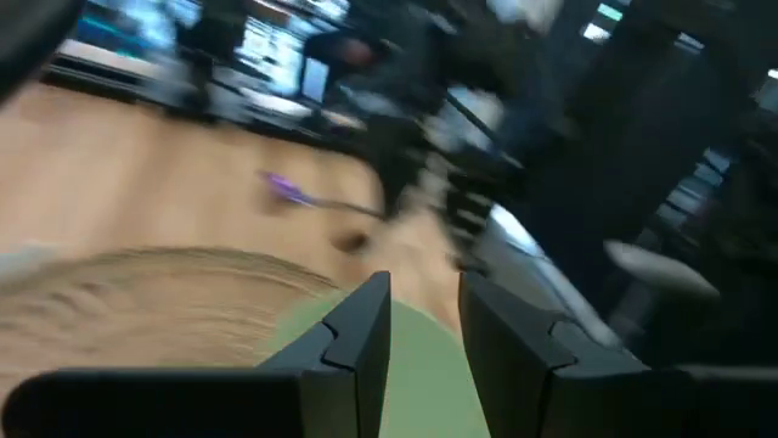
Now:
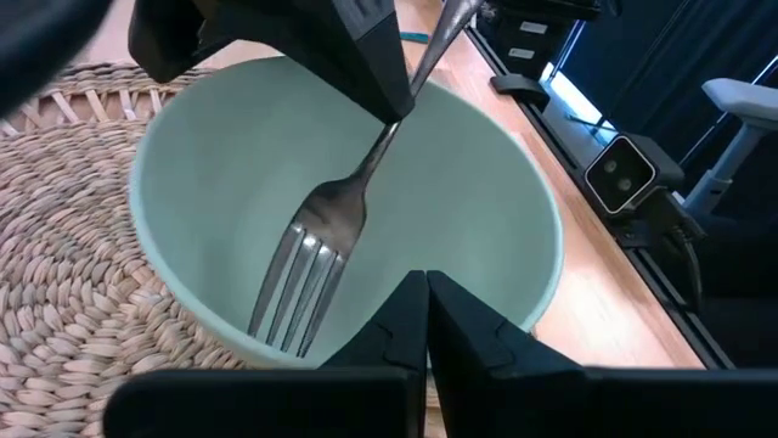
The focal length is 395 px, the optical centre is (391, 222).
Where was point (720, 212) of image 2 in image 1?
[628, 351]
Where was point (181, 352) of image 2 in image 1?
out of view
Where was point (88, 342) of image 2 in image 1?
out of view
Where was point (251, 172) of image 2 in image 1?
hidden
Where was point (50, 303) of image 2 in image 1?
out of view
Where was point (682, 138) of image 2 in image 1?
[601, 270]
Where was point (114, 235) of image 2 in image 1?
hidden
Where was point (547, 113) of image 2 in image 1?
hidden
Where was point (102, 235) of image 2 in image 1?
hidden
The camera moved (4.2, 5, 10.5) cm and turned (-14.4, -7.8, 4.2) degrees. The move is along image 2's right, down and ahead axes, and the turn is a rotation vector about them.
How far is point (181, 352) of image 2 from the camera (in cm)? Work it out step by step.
Match in image 1: out of view, so can't triangulate
Depth by eye ≈ 15.9 cm
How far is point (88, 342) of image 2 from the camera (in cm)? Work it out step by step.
Match in image 1: out of view, so can't triangulate
Depth by eye ≈ 15.4 cm
